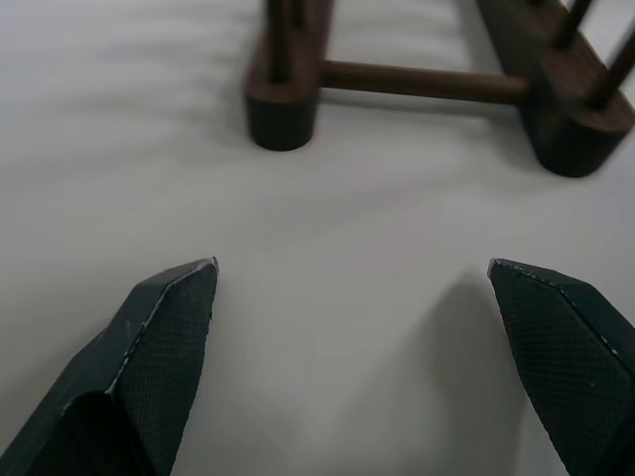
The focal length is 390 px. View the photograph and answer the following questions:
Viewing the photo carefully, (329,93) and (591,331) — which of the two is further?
(329,93)

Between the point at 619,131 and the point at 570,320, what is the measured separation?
0.086m

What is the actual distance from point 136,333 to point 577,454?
0.258ft

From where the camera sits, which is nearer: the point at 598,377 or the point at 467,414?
the point at 598,377

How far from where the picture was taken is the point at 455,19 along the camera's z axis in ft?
0.677

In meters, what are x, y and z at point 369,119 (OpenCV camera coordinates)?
(0.019, -0.045, 0.145)

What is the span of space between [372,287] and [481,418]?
40 mm

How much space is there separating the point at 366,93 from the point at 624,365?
0.126m

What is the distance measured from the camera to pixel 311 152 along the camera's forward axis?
0.133m

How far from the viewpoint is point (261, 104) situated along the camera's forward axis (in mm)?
122

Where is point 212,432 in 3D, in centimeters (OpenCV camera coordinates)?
(-2.2, 4.1, 8.2)

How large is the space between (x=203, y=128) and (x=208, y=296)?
0.070 m

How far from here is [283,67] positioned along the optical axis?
0.124 metres

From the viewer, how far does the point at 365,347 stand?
0.316 ft

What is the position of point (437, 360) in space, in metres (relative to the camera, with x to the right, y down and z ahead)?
(0.029, 0.030, 0.095)

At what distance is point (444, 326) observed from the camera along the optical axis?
3.92 inches

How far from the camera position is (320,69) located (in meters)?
0.138

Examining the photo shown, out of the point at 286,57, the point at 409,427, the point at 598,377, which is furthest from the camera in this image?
the point at 286,57

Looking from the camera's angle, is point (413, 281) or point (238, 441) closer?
point (238, 441)

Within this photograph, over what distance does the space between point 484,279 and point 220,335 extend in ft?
0.238

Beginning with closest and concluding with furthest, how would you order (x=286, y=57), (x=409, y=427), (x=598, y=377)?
(x=598, y=377), (x=409, y=427), (x=286, y=57)

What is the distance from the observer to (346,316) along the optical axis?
3.95 inches

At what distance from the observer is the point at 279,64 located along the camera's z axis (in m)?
0.123
